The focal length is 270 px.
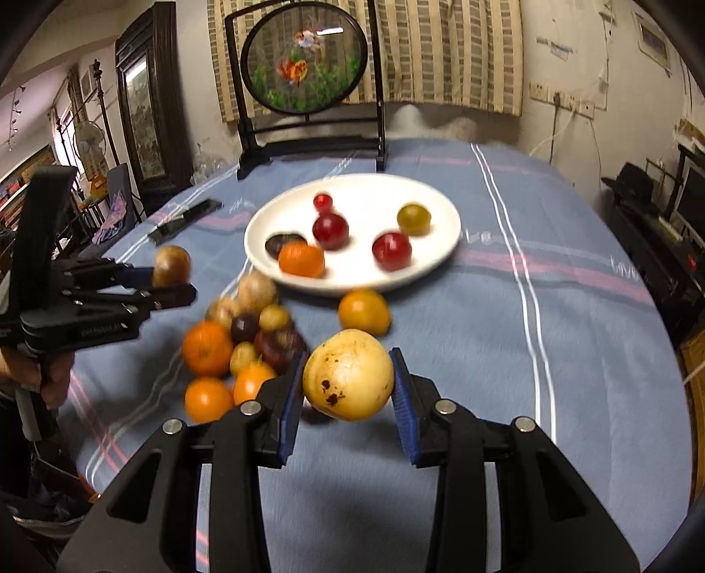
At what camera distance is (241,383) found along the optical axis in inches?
6.40

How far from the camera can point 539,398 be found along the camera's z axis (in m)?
0.15

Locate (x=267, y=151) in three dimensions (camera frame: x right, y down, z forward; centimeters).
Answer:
(-20.9, -34.5, 60.7)

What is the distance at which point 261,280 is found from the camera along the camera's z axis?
23.3 centimetres

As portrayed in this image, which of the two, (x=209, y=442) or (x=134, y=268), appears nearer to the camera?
(x=209, y=442)

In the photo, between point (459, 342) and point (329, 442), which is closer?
point (329, 442)

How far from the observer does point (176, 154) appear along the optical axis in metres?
1.26

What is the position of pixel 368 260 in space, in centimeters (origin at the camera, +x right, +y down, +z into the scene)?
(2.1, -2.9, 28.9)

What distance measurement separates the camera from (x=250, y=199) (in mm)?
455

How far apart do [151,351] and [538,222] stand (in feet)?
1.67

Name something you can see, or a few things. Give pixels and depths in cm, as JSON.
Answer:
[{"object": "blue striped tablecloth", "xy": [573, 353], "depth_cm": 17.1}]

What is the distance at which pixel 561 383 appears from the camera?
0.510 feet

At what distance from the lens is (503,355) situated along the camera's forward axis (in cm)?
18.8

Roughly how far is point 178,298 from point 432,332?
0.667ft

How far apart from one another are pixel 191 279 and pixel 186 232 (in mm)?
155

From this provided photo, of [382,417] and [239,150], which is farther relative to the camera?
[239,150]

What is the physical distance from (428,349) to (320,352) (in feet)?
0.42

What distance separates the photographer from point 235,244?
13.83 inches
